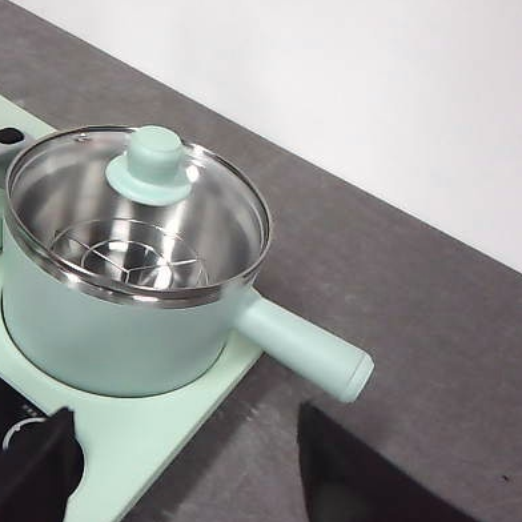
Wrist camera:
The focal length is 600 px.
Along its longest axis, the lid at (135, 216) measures 156 mm.
